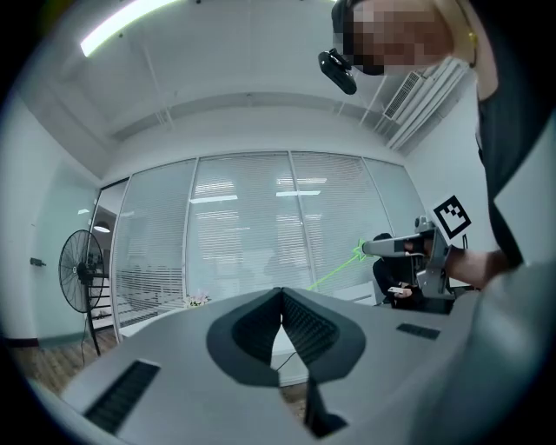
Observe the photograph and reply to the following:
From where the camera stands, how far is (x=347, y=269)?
106.4cm

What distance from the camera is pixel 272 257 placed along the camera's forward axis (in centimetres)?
105.4

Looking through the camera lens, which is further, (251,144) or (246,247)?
(251,144)

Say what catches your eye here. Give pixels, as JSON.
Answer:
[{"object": "star", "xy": [359, 251]}]

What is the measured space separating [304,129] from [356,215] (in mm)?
1345

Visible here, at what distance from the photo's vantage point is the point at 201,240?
103.3cm

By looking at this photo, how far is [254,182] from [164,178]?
1.05 meters

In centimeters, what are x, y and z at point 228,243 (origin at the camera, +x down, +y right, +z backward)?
(18.5, -42.6, -105.4)

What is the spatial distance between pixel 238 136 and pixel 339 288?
2.00 metres

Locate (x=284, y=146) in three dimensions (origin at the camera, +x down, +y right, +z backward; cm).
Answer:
(-90.3, 5.9, -144.1)

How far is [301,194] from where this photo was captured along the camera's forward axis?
125.7 centimetres

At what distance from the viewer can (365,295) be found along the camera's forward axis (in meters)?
0.92

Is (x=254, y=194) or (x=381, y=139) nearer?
(x=254, y=194)

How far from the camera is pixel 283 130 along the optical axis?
5.067ft

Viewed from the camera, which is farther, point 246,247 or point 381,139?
point 381,139

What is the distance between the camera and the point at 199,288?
0.91m

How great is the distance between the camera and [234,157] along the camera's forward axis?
52.71 inches

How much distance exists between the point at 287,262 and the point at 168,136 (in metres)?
2.32
